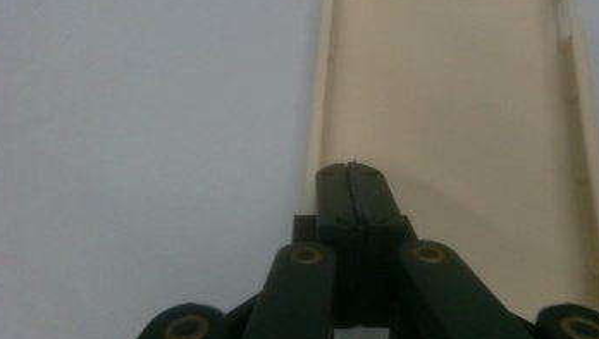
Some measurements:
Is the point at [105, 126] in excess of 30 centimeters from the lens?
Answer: no
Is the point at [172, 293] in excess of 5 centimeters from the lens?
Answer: yes
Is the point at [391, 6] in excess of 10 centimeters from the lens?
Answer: yes
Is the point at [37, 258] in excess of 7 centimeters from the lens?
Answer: yes
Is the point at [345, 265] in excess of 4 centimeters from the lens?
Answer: yes
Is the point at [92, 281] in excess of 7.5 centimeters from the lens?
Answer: yes
